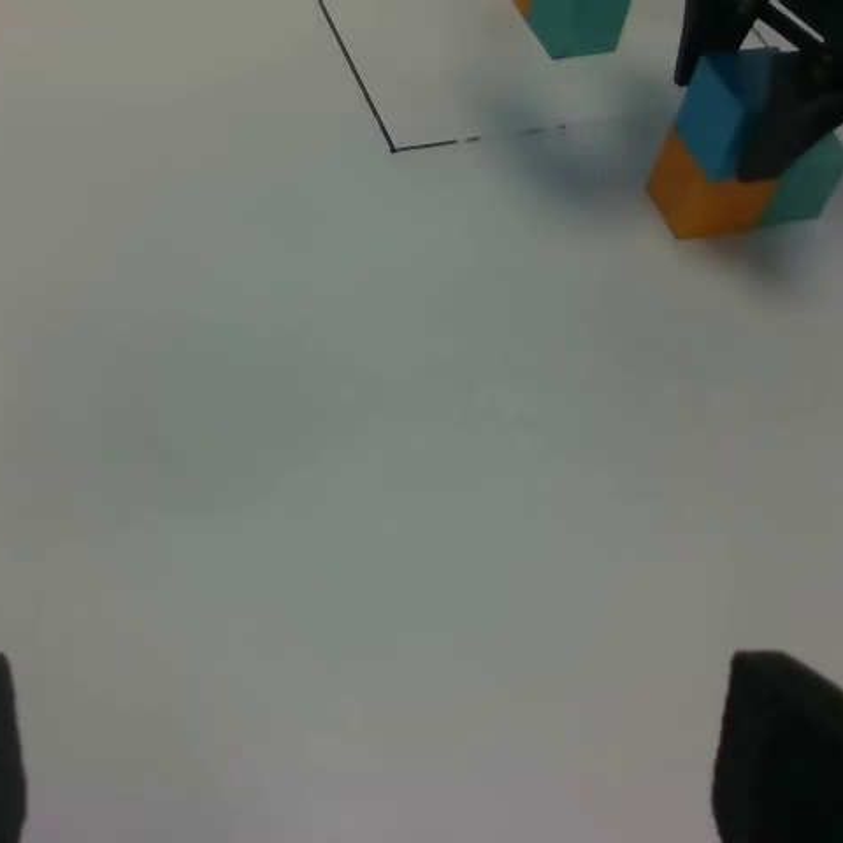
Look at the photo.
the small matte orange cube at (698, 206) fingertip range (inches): 16.3
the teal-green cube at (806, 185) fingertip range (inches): 17.6
